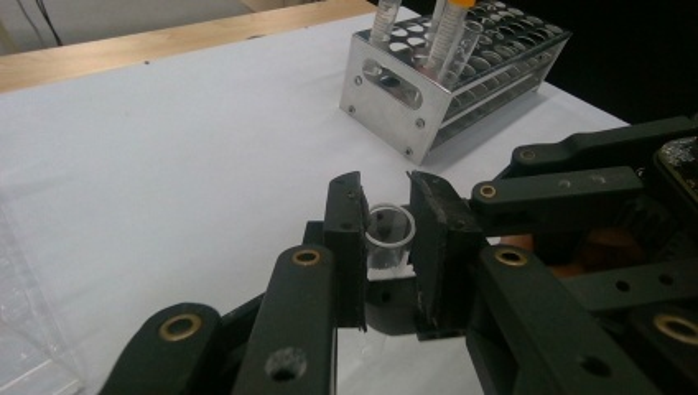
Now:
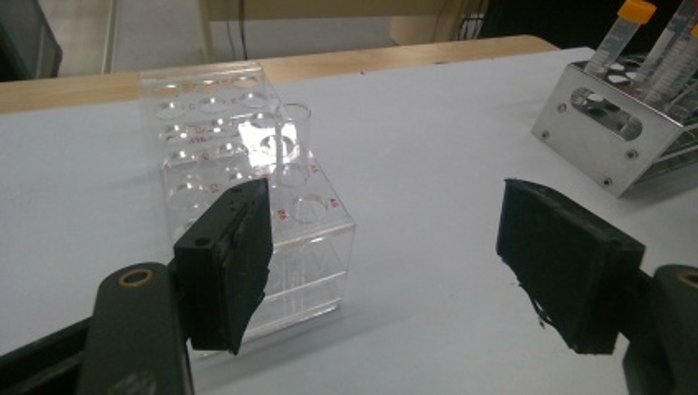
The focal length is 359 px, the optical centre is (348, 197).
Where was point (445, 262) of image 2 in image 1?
[230, 285]
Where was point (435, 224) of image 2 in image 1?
[222, 240]
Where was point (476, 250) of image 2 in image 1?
[268, 261]
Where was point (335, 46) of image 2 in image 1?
[179, 17]
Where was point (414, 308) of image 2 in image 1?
hidden
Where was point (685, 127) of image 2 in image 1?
[453, 93]
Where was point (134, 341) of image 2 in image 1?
on the gripper
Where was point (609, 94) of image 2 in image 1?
[392, 64]
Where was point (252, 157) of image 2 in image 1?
out of view
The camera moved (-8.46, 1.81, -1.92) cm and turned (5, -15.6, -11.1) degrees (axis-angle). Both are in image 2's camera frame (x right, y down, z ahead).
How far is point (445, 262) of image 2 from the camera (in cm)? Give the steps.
Same point in image 1: (230, 285)
Lens distortion: small
With the camera's turn undone = (230, 285) rotated by (-5, 15.6, 11.1) degrees = (313, 298)
Parallax in x = 313 - 445 = -132 px
Pixels from centre = 313 - 348 = -35 px
Depth = (focal length * move right - pixels from centre * move ahead) / parallax = (359 * (-8.46) - (-35) * (-1.92)) / (-132) = (-3037.14 - 67.2) / (-132) = -3104.34 / (-132) = 23.5 cm
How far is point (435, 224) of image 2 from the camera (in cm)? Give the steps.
Same point in image 1: (222, 240)
Lens distortion: small
With the camera's turn undone = (222, 240) rotated by (-5, 15.6, 11.1) degrees = (315, 254)
Parallax in x = 315 - 435 = -120 px
Pixels from centre = 315 - 348 = -33 px
Depth = (focal length * move right - pixels from centre * move ahead) / parallax = (359 * (-8.46) - (-33) * (-1.92)) / (-120) = (-3037.14 - 63.36) / (-120) = -3100.5 / (-120) = 25.8 cm
